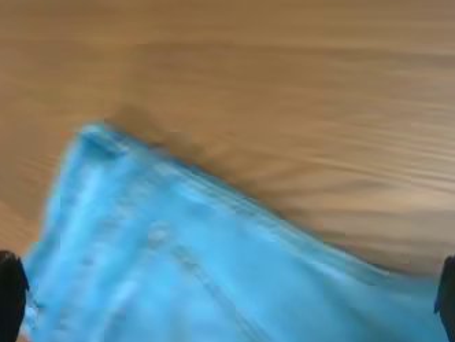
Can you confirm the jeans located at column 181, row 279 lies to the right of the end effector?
Nope.
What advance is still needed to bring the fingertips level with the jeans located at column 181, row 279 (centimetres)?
17.5
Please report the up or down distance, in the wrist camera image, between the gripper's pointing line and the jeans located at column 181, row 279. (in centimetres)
down: 17.6
